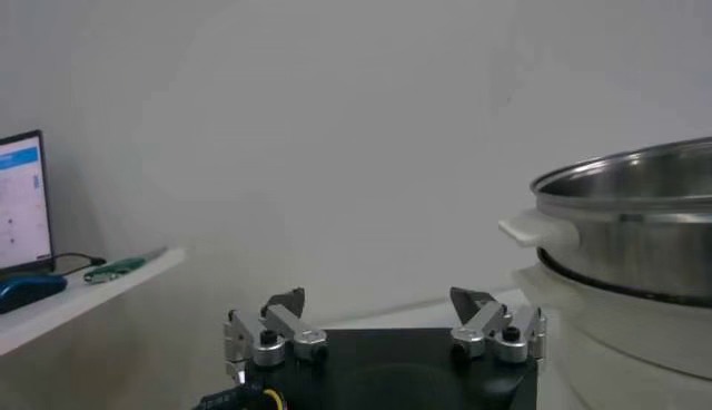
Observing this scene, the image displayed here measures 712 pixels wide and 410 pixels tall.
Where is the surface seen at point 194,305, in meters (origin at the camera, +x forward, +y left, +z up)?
(0.709, 0.322, -0.189)

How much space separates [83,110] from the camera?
0.661 metres

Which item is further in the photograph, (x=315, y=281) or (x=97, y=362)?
(x=97, y=362)

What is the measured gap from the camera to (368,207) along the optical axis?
2.147ft

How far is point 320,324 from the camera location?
0.692 metres

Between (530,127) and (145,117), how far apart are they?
2.218 feet

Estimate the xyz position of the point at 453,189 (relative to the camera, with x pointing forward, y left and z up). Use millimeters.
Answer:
(638, -164, 32)

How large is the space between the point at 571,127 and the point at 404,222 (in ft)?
1.052

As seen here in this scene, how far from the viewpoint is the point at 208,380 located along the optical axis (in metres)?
0.733

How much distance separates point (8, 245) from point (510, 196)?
0.860 m

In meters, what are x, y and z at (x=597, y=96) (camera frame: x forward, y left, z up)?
(0.595, -0.392, 0.184)

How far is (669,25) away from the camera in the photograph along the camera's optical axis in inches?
22.40

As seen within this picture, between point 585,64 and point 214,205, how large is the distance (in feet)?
2.234

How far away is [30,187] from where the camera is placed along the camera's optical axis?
0.615m

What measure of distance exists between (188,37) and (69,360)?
2.265 ft

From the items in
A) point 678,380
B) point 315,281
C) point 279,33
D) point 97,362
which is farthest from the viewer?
point 97,362

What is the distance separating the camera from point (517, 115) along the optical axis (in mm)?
610

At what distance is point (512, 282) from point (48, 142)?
0.892m

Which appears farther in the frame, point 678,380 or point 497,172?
point 497,172

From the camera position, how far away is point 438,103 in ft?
2.021

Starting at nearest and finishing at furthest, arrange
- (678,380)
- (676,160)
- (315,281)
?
(678,380)
(676,160)
(315,281)

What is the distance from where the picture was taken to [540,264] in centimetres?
36.6

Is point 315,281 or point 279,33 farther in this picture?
point 315,281
